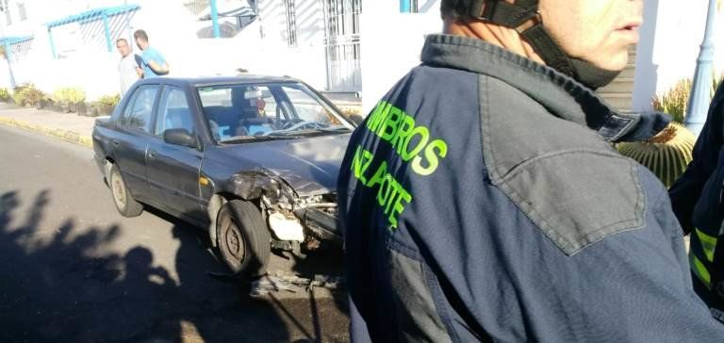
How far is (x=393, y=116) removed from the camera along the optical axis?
3.22ft

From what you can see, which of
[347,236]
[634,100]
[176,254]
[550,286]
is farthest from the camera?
[634,100]

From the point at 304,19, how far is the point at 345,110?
16.9ft

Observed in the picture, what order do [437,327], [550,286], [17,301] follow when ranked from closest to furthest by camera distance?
1. [550,286]
2. [437,327]
3. [17,301]

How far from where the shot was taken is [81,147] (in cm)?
1077

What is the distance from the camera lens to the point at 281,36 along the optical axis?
48.5ft

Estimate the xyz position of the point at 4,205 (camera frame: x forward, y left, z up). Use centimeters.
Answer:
(634, 438, -42)

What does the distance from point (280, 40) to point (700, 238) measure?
1411 cm

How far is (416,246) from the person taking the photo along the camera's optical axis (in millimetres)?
814

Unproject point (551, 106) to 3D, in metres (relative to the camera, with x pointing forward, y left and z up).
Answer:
(0.80, -0.29, 0.10)

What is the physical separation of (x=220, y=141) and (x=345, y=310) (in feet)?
5.92

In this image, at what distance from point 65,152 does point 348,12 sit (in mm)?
7065

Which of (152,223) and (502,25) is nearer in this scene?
(502,25)

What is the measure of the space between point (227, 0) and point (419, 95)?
24.0 meters

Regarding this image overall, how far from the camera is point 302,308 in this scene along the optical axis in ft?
11.8

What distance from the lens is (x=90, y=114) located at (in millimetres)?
15523

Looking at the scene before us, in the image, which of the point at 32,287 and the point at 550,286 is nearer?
the point at 550,286

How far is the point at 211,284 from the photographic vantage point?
4.00 metres

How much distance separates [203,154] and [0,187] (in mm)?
4842

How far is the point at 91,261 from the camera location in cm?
452

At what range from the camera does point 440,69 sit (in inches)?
35.5

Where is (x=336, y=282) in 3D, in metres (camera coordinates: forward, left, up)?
(3.76, 0.19, -0.81)

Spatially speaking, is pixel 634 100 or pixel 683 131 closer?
pixel 683 131
